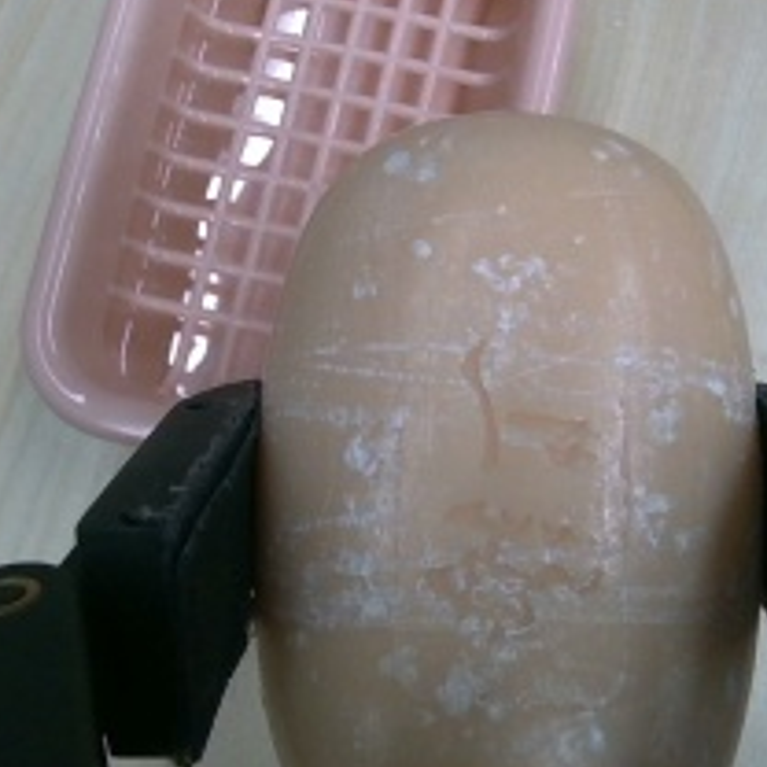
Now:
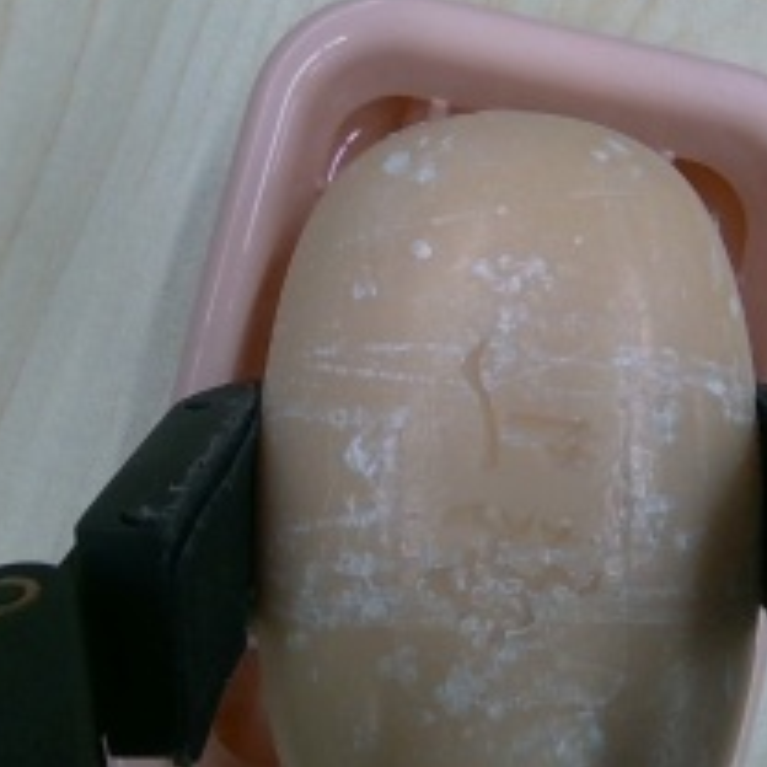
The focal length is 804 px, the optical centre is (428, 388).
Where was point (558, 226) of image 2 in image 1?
moved
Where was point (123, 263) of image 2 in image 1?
[69, 55]
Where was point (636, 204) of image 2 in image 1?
moved
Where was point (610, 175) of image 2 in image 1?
moved
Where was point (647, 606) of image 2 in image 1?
moved
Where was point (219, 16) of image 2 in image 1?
out of view
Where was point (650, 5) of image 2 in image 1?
out of view
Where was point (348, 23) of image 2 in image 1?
out of view
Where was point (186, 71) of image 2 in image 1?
out of view
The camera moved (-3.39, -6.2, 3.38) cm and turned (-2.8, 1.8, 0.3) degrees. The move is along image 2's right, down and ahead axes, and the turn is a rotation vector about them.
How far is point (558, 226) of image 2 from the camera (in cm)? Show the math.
Match in image 1: it moved, so can't triangulate
Depth by eye: about 8.0 cm
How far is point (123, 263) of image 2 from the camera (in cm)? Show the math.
Match in image 1: (69, 55)
Lens distortion: small
Without the rotation = (69, 55) rotated by (2.8, -1.8, -0.3) degrees = (28, 5)
Disparity in y = 5 - 263 = -258 px
Pixels from centre = 5 - 388 = -383 px
Depth = (focal length * move down - pixels from centre * move ahead) / disparity = (804 * (-6.2) - (-383) * 3.38) / (-258) = (-4984.8 - (-1294.54)) / (-258) = -3690.26 / (-258) = 14.3 cm
